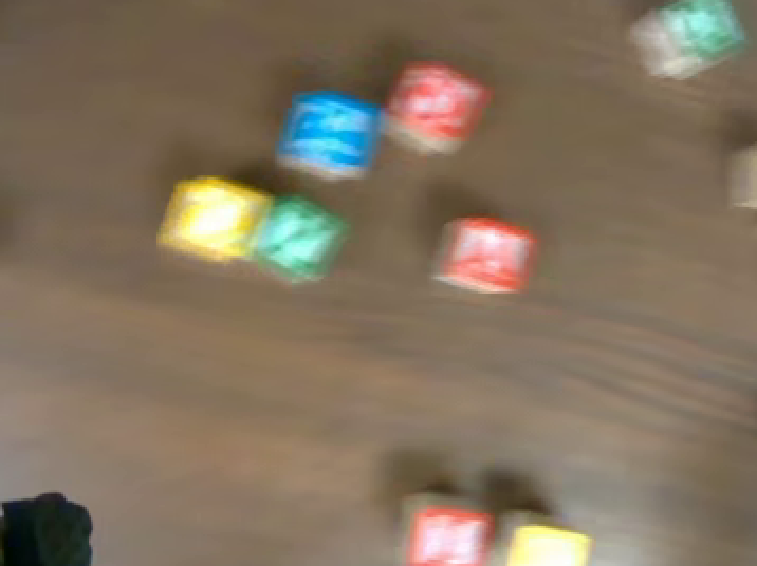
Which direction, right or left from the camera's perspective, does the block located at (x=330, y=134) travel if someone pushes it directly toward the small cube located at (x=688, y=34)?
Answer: Right.
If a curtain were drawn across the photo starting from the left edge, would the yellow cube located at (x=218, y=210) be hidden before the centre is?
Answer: Yes.
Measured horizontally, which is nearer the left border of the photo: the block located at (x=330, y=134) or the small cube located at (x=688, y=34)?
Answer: The block.
